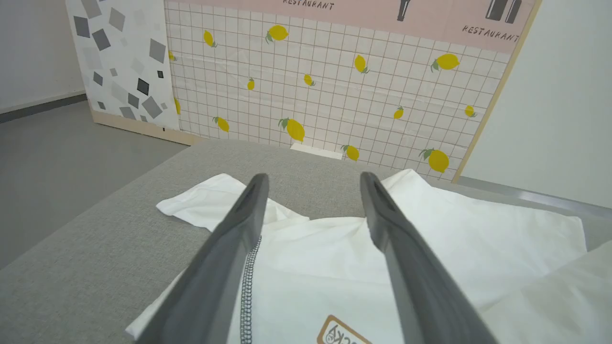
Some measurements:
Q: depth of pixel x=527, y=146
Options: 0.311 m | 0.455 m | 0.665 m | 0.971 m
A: 0.971 m
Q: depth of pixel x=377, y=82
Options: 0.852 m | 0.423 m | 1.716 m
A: 0.852 m
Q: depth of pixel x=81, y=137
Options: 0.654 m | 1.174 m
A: 1.174 m
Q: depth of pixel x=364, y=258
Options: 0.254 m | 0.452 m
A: 0.254 m
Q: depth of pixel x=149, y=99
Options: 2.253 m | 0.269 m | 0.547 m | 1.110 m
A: 1.110 m
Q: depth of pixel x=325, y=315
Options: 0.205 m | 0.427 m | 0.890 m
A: 0.205 m
